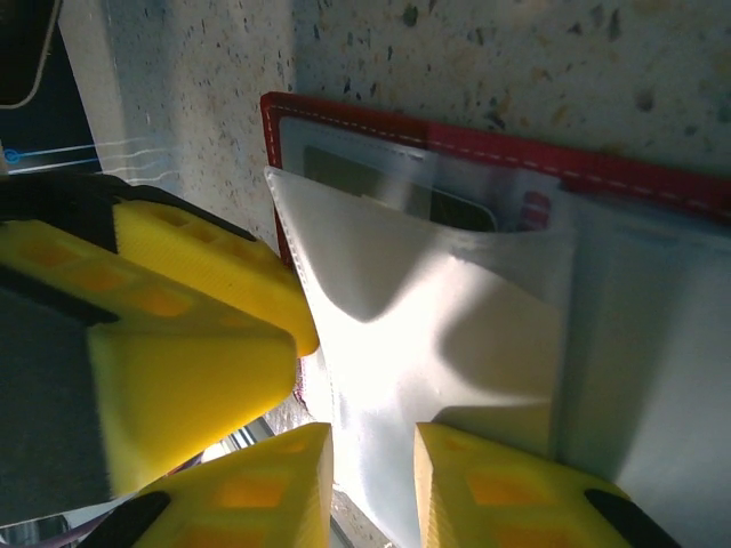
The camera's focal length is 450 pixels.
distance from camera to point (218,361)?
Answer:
Roughly 8.5 cm.
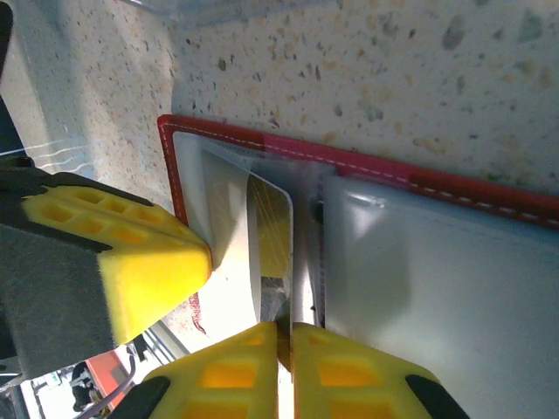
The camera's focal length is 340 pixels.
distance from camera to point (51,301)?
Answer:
Roughly 10.3 cm.
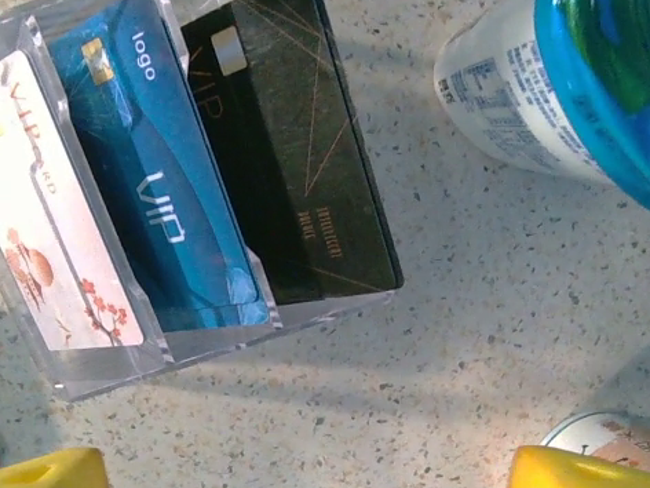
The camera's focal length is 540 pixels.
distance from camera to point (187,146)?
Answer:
Roughly 14.2 cm.
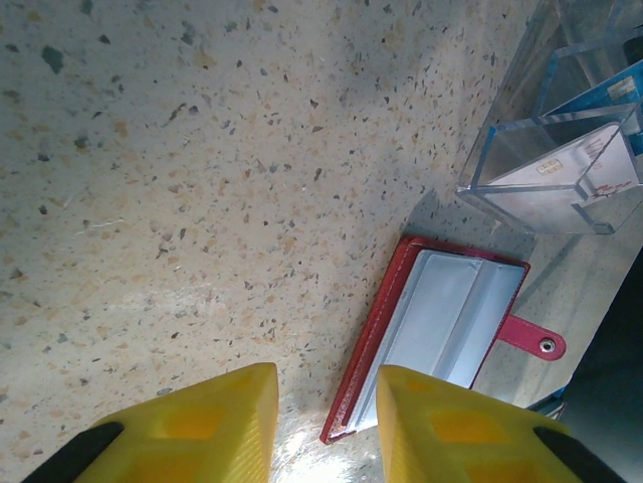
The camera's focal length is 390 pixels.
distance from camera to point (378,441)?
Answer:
Roughly 23.4 cm.
